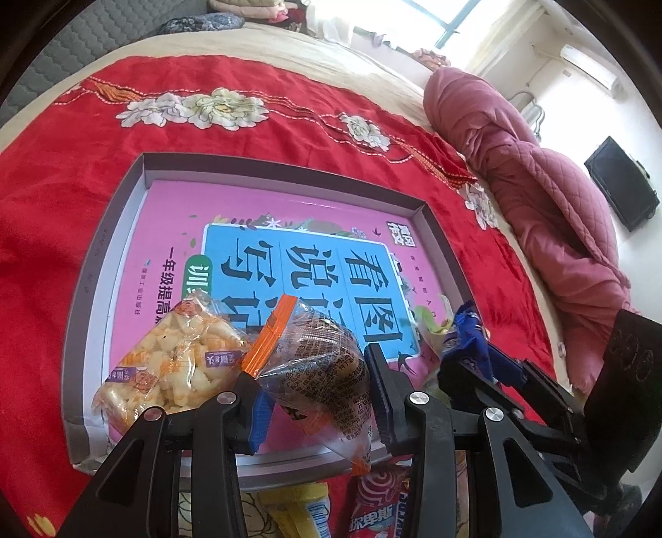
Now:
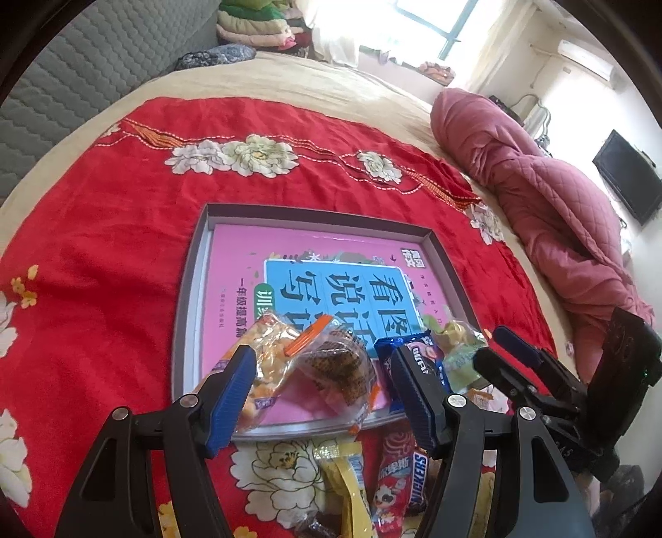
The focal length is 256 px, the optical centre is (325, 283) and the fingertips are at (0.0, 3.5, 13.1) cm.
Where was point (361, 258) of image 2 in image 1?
[336, 228]
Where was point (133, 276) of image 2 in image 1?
[44, 243]
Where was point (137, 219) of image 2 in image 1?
[69, 176]
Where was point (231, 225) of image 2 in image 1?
[172, 181]
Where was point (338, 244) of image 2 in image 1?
[307, 210]
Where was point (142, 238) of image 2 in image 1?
[68, 198]
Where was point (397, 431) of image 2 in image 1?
[378, 471]
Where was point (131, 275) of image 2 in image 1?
[42, 242]
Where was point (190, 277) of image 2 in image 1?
[104, 243]
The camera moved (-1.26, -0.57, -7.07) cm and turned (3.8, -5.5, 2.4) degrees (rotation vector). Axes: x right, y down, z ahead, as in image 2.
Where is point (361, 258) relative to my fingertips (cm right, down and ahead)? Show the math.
In image 1: (336, 228)
Lens distortion: small
With the camera's turn undone = (336, 228) rotated by (-3.8, 5.5, -2.4) degrees = (359, 244)
Parallax in y = 244 − 258 = -14 px
Pixels from centre = 244 − 283 = -39 px
Depth = (focal length × move down − pixels from centre × move ahead) ÷ parallax = (256 × (-0.57) − (-39) × (-7.07)) ÷ (-14) = (-145.92 − 275.73) ÷ (-14) = -421.65 ÷ (-14) = 30.1 cm
Right of the camera = (x − centre x) × depth ÷ focal length = (361 − 325) × 30.1 ÷ 256 = 4.2 cm
Down from the camera = (y − centre y) × depth ÷ focal length = (258 − 283) × 30.1 ÷ 256 = -2.9 cm
Offset = (right, down, depth) − fingertips = (4.2, -2.9, 30.1) − (0.0, 3.5, 13.1) = (4.2, -6.4, 17.0) cm
If I closed now, would that point be between the fingertips? no
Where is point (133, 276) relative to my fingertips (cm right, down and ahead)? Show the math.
In image 1: (44, 243)
Lens distortion: too large to triangulate
Estimated depth ≈ 18.5 cm
Right of the camera ≈ -17.5 cm
Down from the camera ≈ -0.6 cm
Offset = (right, down, depth) − fingertips = (-17.5, -0.6, 18.5) − (0.0, 3.5, 13.1) = (-17.5, -4.1, 5.4) cm
If I closed now, would that point be between the fingertips? no
